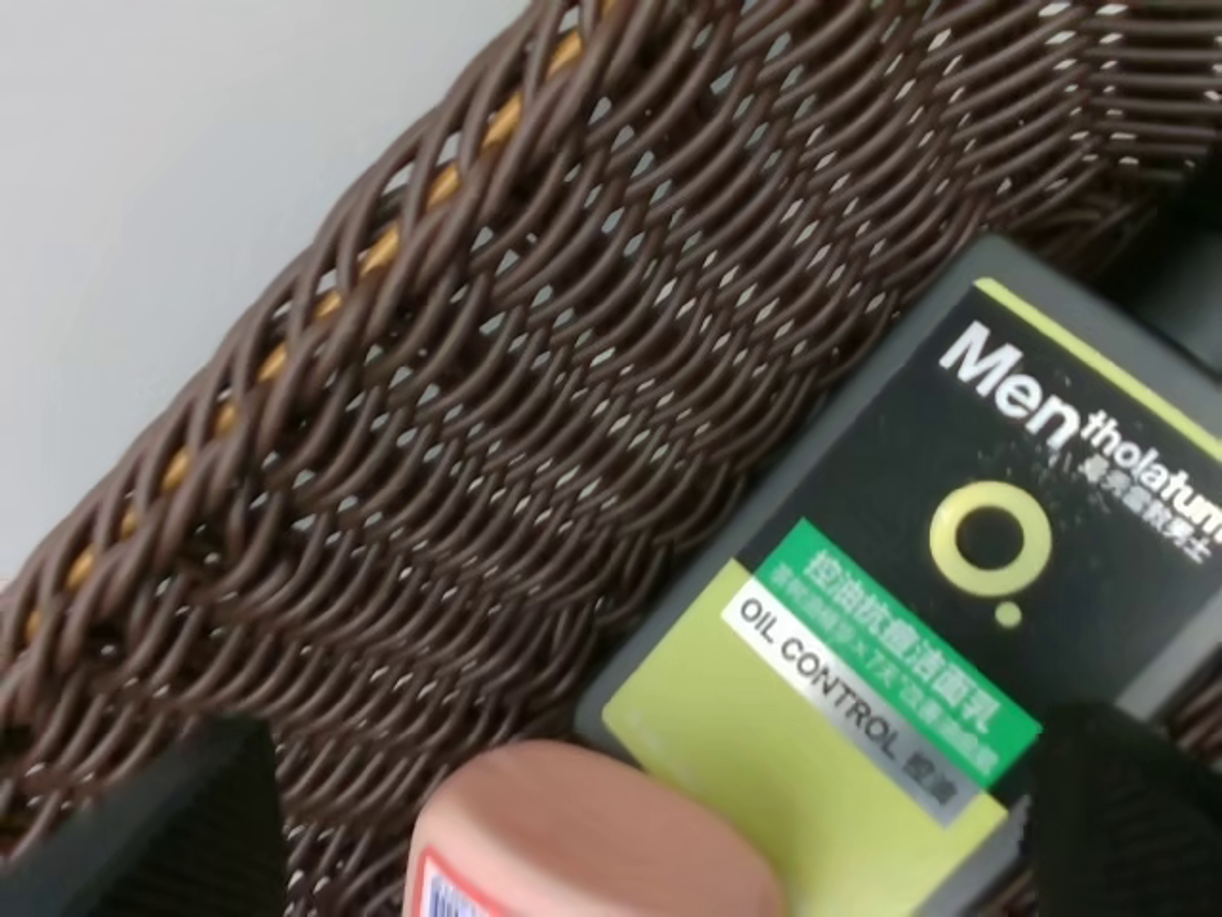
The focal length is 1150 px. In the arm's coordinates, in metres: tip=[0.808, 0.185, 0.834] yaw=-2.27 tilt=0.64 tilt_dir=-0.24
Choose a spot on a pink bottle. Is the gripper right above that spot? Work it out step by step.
Pink bottle: at (594, 841)
Where the gripper would land: (749, 721)
Error right in the image ≈ -0.015 m
Error up in the image ≈ -0.014 m
Image right, in the arm's axes = (cos(yaw), sin(yaw)) = (cos(-2.27), sin(-2.27)) = (-0.644, -0.765)
Image up, in the arm's axes = (-sin(yaw), cos(yaw)) = (0.765, -0.644)
Move = error right * image right + error up * image up = -0.015 * (-0.644, -0.765) + (-0.014) * (0.765, -0.644) = (-0.001, 0.020) m
New position = tip + move = (0.808, 0.185) + (-0.001, 0.020) = (0.807, 0.205) m
Length of the move = sqrt((-0.001)^2 + 0.020^2) = 0.02002 m
Lined up (within 0.02 m)? 0.02002 >= 0.02, so no
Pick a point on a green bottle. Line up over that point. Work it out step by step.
Green bottle: at (898, 633)
Where the gripper would land: (749, 721)
Error right in the image ≈ 0.022 m
Error up in the image ≈ 0.012 m
Image right, in the arm's axes = (cos(yaw), sin(yaw)) = (cos(-2.27), sin(-2.27)) = (-0.644, -0.765)
Image up, in the arm's axes = (-sin(yaw), cos(yaw)) = (0.765, -0.644)
Move = error right * image right + error up * image up = 0.022 * (-0.644, -0.765) + 0.012 * (0.765, -0.644) = (-0.005, -0.025) m
New position = tip + move = (0.808, 0.185) + (-0.005, -0.025) = (0.803, 0.160) m
Length of the move = sqrt((-0.005)^2 + (-0.025)^2) = 0.025 m
Lined up before moving (within 0.02 m)? 0.025 >= 0.02, so no
